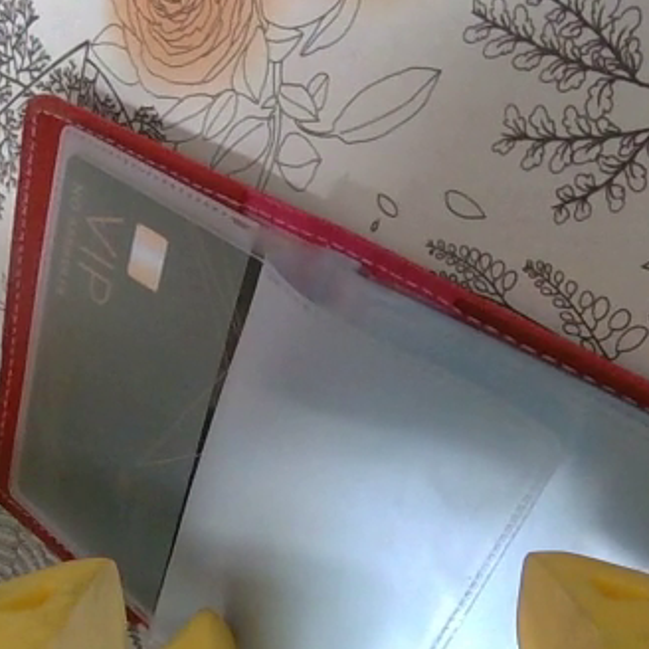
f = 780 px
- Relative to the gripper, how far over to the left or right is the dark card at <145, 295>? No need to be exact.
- Left 3 cm
